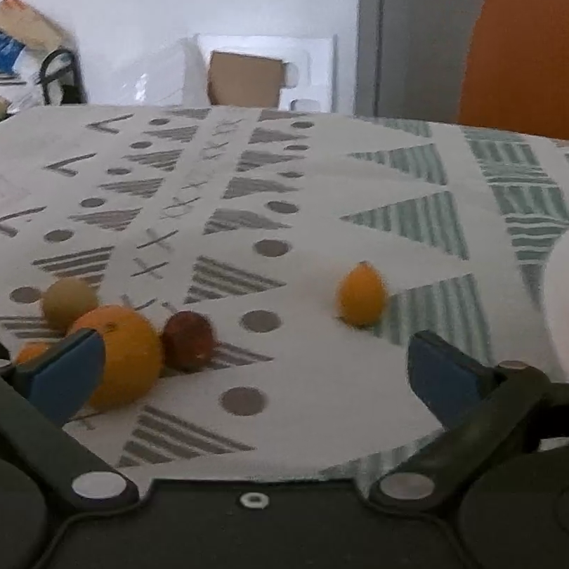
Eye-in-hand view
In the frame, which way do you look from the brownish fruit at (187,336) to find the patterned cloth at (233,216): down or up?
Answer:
up
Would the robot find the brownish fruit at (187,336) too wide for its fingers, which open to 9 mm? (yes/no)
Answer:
Yes.
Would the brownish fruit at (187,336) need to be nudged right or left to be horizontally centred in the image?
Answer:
right
